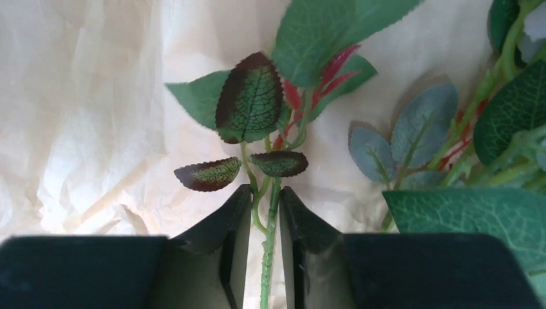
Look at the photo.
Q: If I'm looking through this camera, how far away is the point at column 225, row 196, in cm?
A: 16.6 cm or so.
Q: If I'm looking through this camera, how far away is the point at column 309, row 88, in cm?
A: 10.7 cm or so.
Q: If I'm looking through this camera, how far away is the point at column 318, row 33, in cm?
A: 9.0 cm or so.
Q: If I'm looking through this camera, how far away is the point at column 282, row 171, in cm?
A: 11.9 cm or so.
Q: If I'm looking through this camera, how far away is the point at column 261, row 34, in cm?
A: 12.3 cm or so.
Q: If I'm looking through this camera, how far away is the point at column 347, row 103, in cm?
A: 12.8 cm or so.
